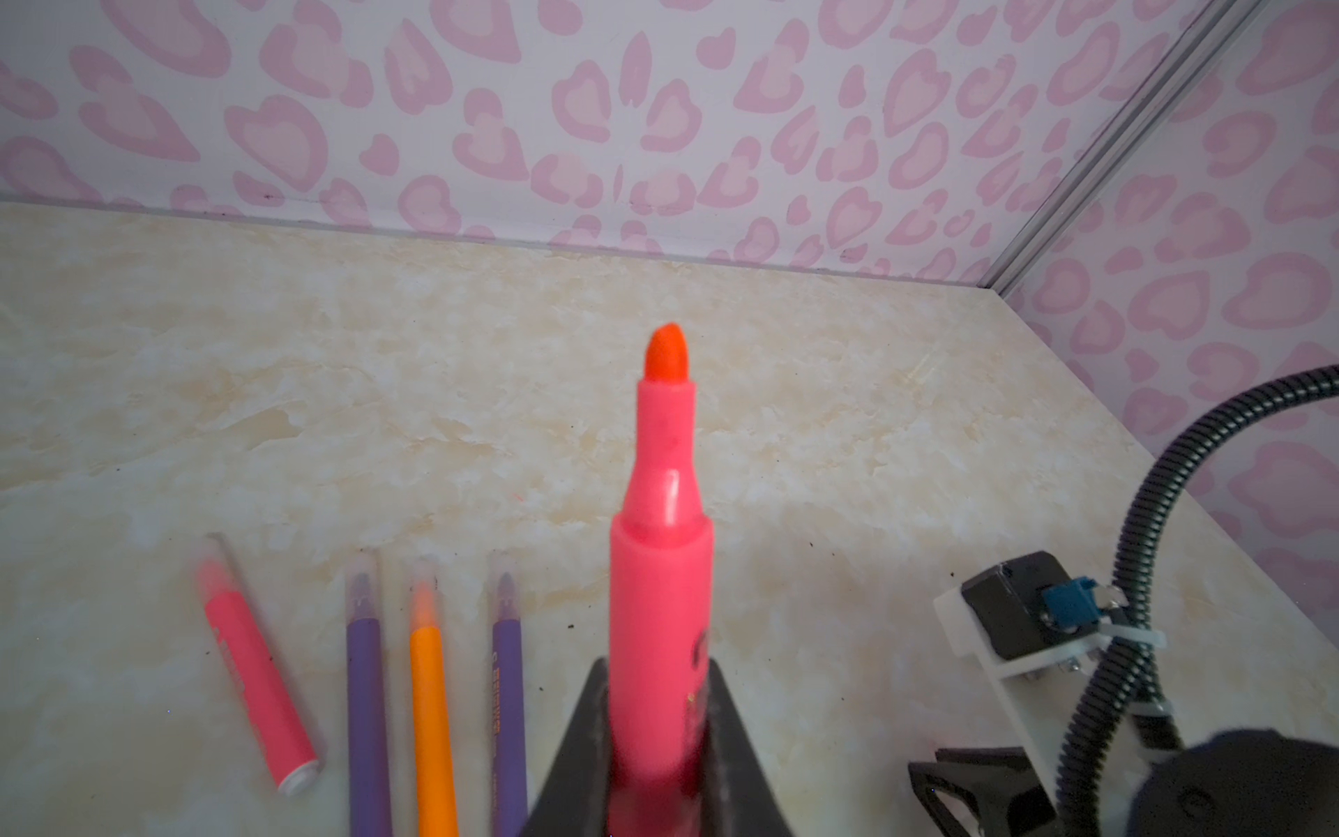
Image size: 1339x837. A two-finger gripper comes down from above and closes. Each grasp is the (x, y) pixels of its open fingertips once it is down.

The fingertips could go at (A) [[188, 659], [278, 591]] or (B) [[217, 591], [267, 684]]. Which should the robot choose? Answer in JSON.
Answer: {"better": "A", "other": "too_narrow"}

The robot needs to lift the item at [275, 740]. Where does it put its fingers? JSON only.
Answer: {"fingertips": [[206, 691], [295, 633]]}

